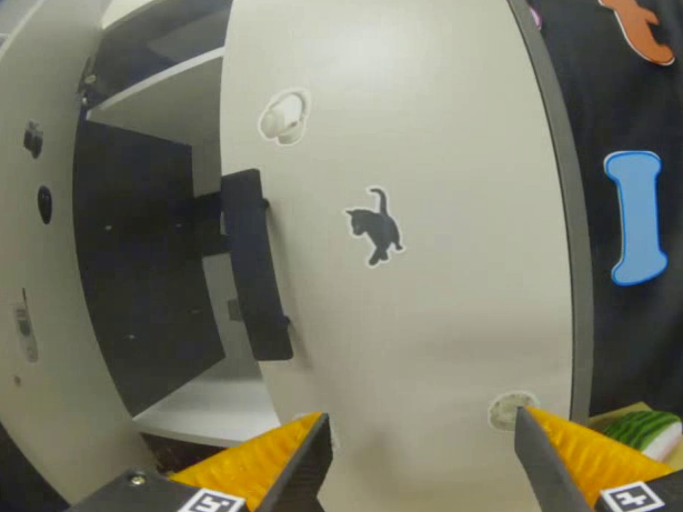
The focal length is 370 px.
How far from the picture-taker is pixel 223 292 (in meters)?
0.601

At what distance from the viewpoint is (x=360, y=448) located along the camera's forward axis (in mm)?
268

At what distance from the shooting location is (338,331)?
0.257 meters

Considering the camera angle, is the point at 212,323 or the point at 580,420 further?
the point at 212,323

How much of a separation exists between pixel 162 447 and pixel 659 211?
951 millimetres

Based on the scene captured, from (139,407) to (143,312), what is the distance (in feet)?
0.482

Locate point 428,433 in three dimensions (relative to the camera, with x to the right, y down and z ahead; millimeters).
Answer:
(65, 167, 252)

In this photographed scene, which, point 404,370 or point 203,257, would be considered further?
point 203,257

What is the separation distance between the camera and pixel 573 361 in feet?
0.700

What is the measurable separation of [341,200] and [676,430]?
652 millimetres

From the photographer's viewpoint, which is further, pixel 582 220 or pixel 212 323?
pixel 212 323

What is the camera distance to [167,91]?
0.355m

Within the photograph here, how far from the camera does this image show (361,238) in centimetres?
24.5

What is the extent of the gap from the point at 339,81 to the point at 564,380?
1.029 feet

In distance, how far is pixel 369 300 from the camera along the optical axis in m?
0.249

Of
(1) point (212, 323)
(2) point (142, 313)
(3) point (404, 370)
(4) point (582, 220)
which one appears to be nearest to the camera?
(4) point (582, 220)

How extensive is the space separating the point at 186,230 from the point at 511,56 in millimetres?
551

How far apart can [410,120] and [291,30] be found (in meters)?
0.147

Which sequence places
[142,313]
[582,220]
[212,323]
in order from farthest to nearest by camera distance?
[212,323], [142,313], [582,220]

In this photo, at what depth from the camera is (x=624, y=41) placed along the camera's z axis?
42.2 cm

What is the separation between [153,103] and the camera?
0.377m

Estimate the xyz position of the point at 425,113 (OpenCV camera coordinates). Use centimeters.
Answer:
(5.4, -11.4, 22.5)

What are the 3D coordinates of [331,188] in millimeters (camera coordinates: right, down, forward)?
(-8, -54, 247)
